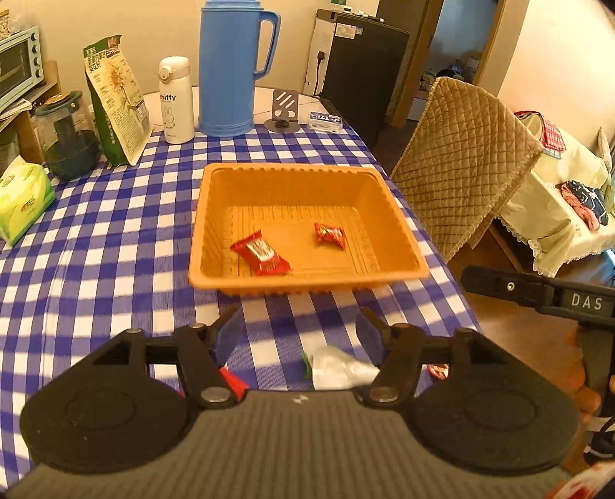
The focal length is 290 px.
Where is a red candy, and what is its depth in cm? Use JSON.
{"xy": [325, 233], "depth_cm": 40.1}
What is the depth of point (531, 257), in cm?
149.3
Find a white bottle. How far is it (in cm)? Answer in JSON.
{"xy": [173, 70], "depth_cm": 42.1}
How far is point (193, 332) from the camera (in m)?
0.09
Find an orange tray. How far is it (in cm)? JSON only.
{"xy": [242, 198], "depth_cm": 42.9}
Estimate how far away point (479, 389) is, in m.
0.05
